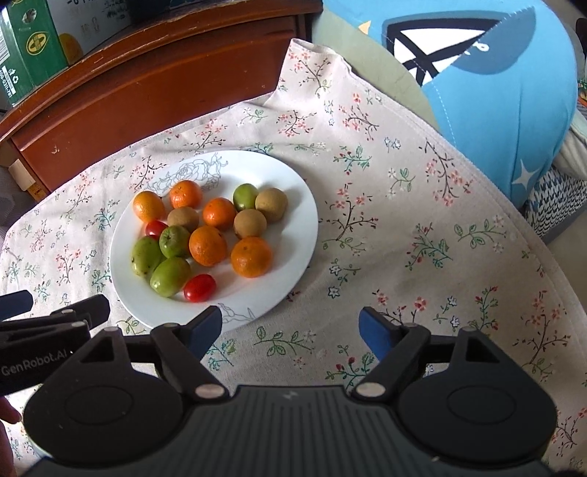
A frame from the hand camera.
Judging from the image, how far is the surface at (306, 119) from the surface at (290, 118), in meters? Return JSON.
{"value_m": 0.023}
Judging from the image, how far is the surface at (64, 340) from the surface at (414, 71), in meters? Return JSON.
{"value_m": 0.277}
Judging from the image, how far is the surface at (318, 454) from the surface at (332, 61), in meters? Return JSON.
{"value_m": 0.342}
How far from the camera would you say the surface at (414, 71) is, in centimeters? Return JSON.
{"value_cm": 16.3}
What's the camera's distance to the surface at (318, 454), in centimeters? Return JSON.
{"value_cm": 3.8}
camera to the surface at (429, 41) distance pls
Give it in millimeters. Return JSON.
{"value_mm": 136}
